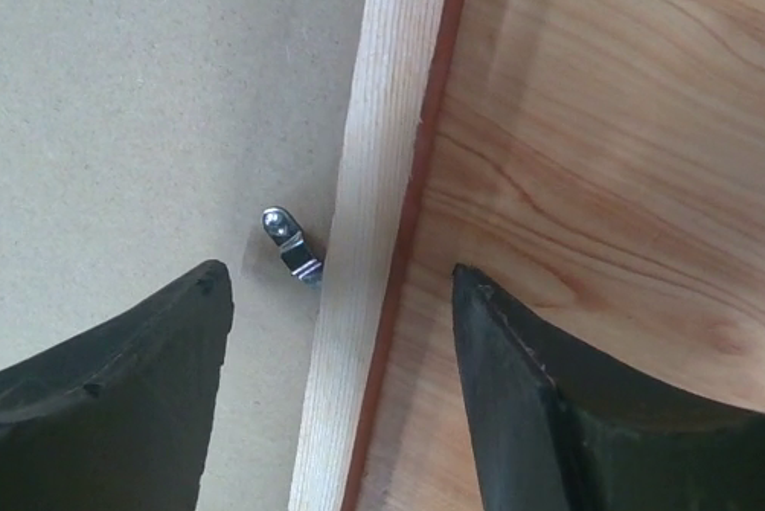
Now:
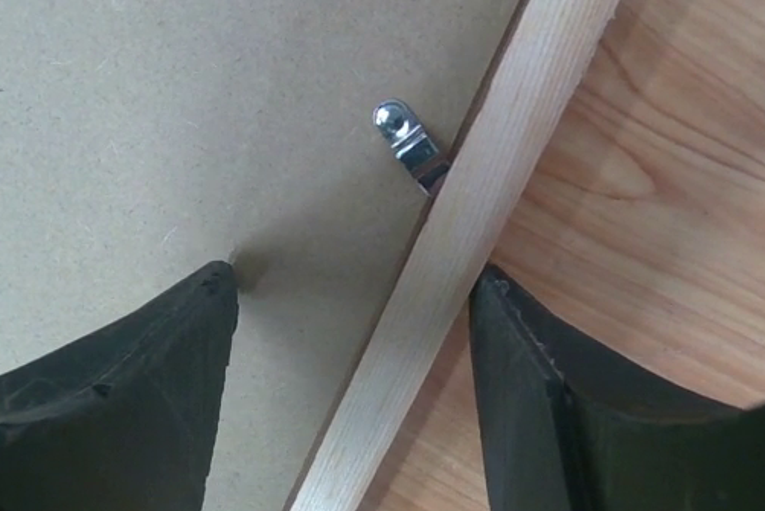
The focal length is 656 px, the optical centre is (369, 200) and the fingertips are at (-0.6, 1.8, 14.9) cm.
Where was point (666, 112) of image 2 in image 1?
[573, 228]
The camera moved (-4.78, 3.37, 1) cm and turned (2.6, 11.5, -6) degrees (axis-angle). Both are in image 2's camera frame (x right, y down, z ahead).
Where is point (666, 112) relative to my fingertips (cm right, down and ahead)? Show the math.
In image 1: (573, 228)
Lens distortion: small
Corrected for the turn = (573, 228) rotated by (-2.6, -11.5, 6) degrees = (431, 270)
Parallax in x = 431 - 666 = -235 px
Pixels from centre = 431 - 369 = 62 px
Depth = (focal length * move right - pixels from centre * move ahead) / parallax = (656 * (-4.78) - 62 * 1) / (-235) = (-3135.68 - 62) / (-235) = -3197.68 / (-235) = 13.6 cm
Right of the camera = (x - centre x) * depth / focal length = (666 - 369) * 13.6 / 656 = 6.2 cm
Down from the camera = (y - centre y) * depth / focal length = (112 - 200) * 13.6 / 656 = -1.8 cm
From the fingertips = (right, down, depth) - fingertips = (6.2, -1.8, 13.6) - (-0.6, 1.8, 14.9) = (6.8, -3.6, -1.3) cm
If I closed now, would that point be between the fingertips? no
